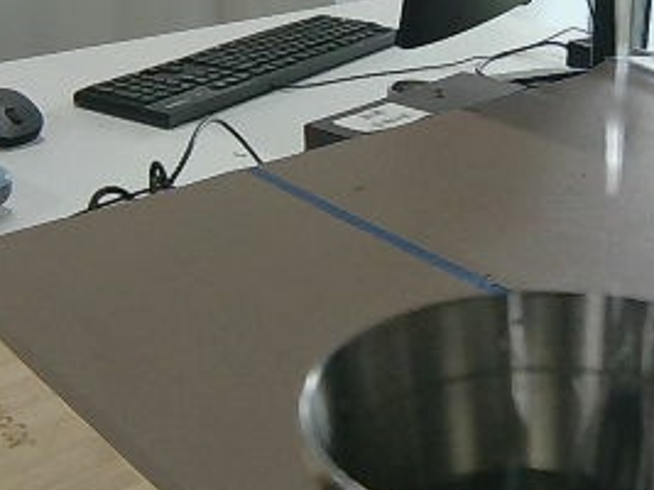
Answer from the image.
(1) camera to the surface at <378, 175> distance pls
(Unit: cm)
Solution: Close to 77.2 centimeters.
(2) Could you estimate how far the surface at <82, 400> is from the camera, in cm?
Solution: The depth is 52.8 centimeters.
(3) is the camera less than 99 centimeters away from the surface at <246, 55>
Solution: No
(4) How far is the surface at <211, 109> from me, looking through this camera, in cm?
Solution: Its depth is about 121.5 centimeters.
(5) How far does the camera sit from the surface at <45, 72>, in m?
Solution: Depth: 1.356 meters.
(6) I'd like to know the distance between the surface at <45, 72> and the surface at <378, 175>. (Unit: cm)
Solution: Just about 70.4 centimeters.
